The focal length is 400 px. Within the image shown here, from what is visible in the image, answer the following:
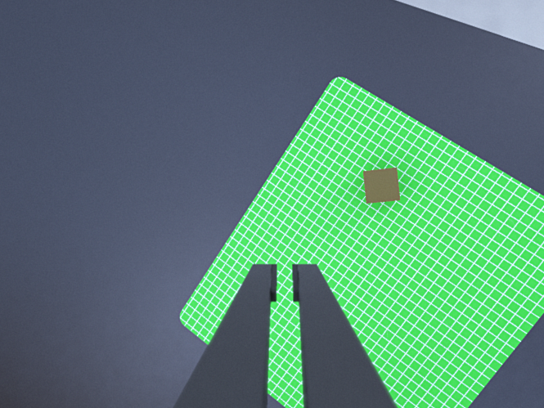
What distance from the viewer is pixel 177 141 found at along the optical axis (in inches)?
19.13

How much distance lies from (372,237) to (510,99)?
0.643 feet

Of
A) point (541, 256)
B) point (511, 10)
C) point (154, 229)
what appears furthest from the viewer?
point (511, 10)

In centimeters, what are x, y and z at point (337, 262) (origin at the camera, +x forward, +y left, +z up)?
(44.1, -7.3, -6.4)

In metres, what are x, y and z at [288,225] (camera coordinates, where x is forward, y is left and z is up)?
(0.454, -0.019, -0.024)

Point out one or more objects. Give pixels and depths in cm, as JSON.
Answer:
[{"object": "block", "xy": [381, 186], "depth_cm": 39.9}]

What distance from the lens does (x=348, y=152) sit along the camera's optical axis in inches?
17.28

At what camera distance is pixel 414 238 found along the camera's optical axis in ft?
1.39

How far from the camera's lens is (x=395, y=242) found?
0.43 m

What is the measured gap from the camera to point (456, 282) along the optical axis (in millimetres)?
413

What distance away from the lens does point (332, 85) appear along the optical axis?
443 millimetres

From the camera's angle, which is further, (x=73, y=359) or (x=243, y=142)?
(x=73, y=359)

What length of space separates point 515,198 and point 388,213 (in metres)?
0.12

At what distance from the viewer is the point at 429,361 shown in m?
0.42

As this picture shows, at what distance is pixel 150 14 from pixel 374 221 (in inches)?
14.57

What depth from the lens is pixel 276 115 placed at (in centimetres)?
45.8

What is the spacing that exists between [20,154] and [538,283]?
64.1 cm
